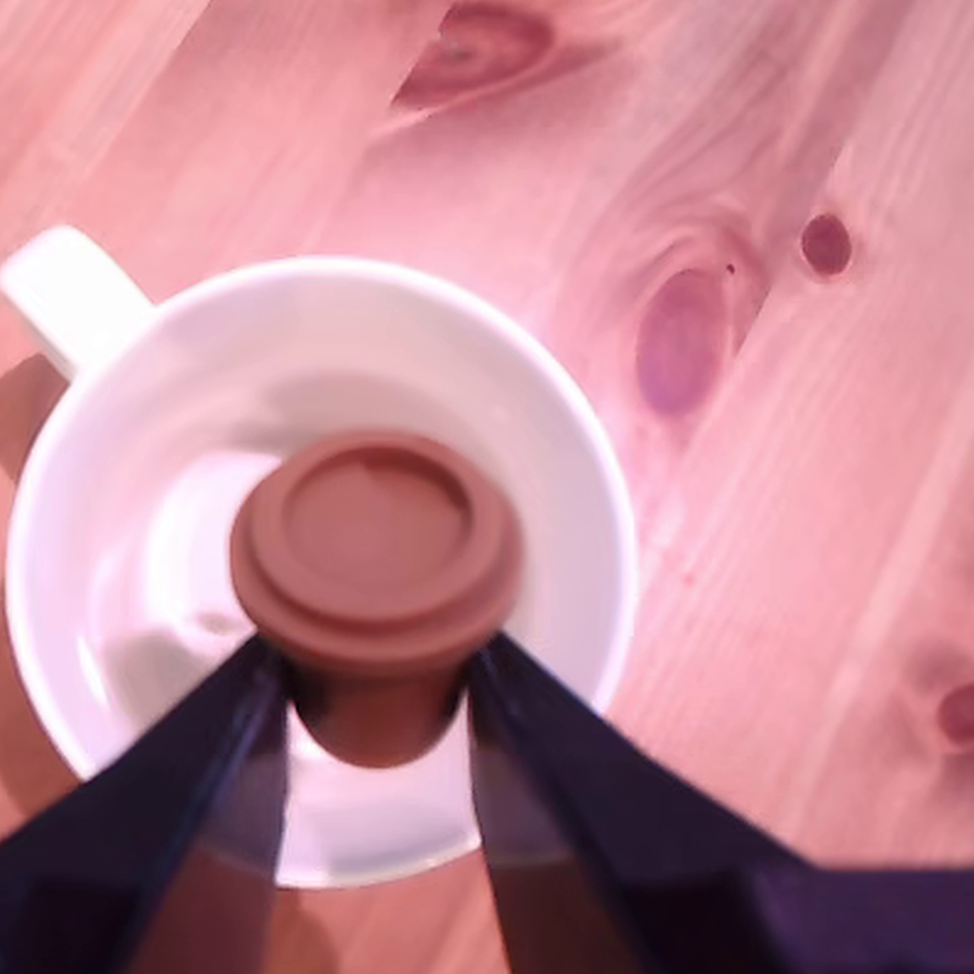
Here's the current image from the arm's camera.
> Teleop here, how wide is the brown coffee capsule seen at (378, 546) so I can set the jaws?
28 millimeters.
